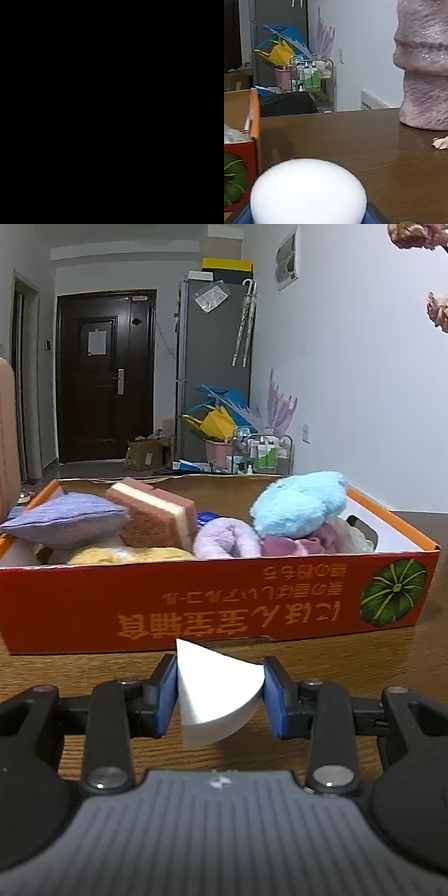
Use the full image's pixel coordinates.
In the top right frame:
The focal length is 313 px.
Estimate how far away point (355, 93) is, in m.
1.660
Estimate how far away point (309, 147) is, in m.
0.437
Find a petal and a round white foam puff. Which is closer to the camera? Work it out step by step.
Petal: at (444, 143), depth ≈ 40.6 cm
Round white foam puff: at (308, 214), depth ≈ 12.4 cm
Compare the depths: 12.4 < 40.6
Closer to the camera: round white foam puff
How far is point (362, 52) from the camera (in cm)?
146.9
